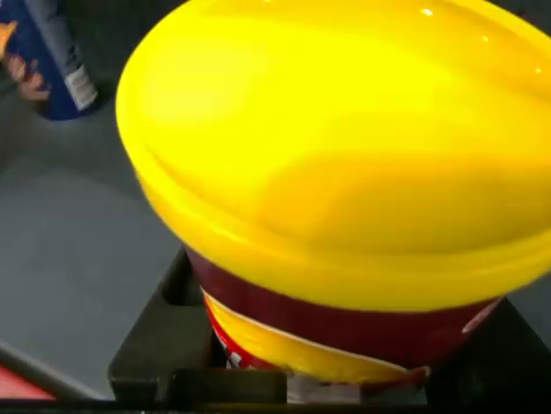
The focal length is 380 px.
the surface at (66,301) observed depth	25.5 cm.
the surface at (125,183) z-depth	32.9 cm.
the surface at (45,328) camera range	24.3 cm.
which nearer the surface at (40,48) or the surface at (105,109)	The surface at (40,48).
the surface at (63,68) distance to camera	33.4 cm.
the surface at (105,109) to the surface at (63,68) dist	6.4 cm.
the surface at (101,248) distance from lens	28.4 cm.
